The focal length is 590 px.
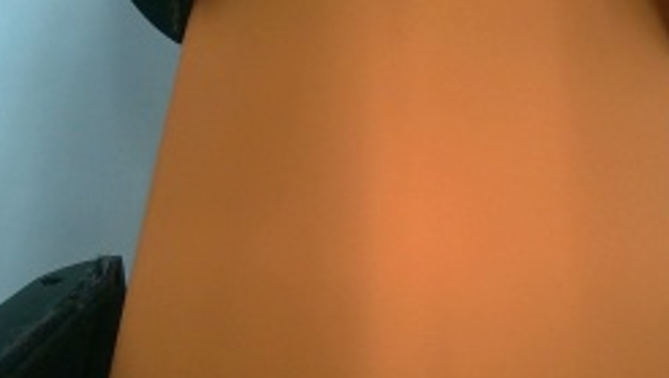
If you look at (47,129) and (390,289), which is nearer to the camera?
(390,289)

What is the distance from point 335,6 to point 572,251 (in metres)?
0.05

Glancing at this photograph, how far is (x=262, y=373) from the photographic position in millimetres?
73

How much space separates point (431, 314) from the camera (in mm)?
75

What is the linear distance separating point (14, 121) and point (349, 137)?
0.401ft

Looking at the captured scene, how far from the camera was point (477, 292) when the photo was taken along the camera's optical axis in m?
0.08

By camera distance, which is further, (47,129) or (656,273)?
(47,129)

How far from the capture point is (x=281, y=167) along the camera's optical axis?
8.2 cm

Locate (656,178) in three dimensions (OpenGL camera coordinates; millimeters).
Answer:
(45, 2, -80)

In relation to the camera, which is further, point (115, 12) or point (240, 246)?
point (115, 12)

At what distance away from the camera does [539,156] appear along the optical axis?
82 millimetres

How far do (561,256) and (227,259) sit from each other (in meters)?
0.04

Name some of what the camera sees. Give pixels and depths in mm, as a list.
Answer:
- case (414, 251): 78 mm

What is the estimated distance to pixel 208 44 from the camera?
0.09m

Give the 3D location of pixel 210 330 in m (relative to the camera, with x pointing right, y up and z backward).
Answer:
(-0.016, -0.018, -0.075)

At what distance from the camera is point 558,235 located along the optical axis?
0.08m

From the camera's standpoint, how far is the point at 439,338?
0.242 feet

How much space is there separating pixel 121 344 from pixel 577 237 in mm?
59
